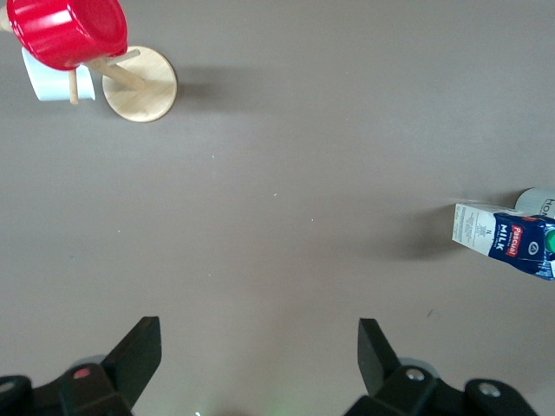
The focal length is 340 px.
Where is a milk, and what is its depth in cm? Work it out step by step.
Pixel: (504, 238)
Opposite edges: (501, 261), (511, 210)
Apparent size = sqrt((511 - 501)^2 + (261 - 210)^2) = 52 px
Physical size: about 7.9 cm
Distance from the camera = focal length * physical size / apparent size = 340 * 7.9 / 52 = 51.7 cm
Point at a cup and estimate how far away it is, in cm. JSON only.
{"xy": [539, 200], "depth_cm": 56.6}
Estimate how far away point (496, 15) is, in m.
0.564
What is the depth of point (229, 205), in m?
0.620
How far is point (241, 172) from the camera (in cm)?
60.9
